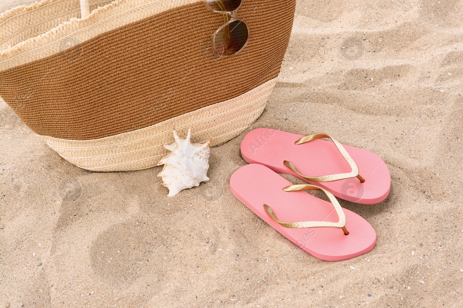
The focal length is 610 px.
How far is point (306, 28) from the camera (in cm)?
140.5
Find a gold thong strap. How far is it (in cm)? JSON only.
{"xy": [312, 222], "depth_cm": 92.3}
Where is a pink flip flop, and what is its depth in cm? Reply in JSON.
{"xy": [320, 163], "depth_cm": 106.9}
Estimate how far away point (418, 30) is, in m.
1.35
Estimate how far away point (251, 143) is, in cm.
110.6
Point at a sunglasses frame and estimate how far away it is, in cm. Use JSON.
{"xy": [226, 13], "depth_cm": 95.8}
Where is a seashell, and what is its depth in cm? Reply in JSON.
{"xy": [185, 164], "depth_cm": 100.8}
